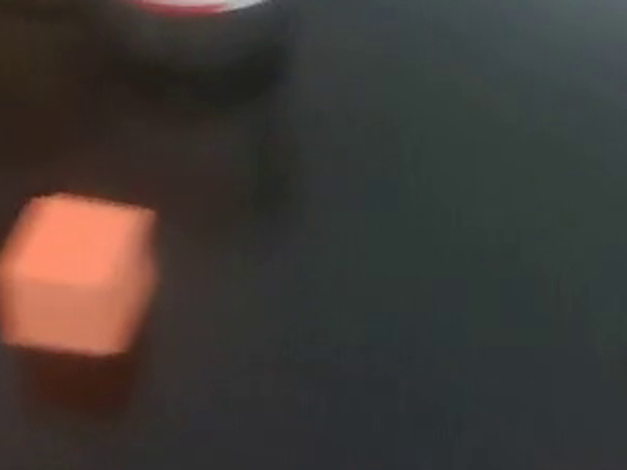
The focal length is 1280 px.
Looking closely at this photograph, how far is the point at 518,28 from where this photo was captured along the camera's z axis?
0.68 metres

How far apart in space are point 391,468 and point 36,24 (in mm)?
330

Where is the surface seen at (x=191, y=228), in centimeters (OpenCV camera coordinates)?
(-5.0, -0.3, 53.7)

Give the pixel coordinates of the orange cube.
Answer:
(77,272)

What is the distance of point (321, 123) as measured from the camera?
606 millimetres

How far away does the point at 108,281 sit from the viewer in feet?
1.49

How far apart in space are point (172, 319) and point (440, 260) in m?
0.11

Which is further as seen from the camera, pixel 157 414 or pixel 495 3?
pixel 495 3

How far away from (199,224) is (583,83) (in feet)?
0.73

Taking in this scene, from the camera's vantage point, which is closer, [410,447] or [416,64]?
[410,447]

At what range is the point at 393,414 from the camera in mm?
463

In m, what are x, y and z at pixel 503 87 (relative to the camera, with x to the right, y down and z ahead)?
(0.095, -0.075, 0.637)

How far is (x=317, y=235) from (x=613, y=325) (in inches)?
5.05

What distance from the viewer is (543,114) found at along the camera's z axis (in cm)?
61.7

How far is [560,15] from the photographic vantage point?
2.280 ft

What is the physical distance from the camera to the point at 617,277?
0.52 m

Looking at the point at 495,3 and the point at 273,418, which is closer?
the point at 273,418

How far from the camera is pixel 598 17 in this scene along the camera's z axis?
2.279 feet
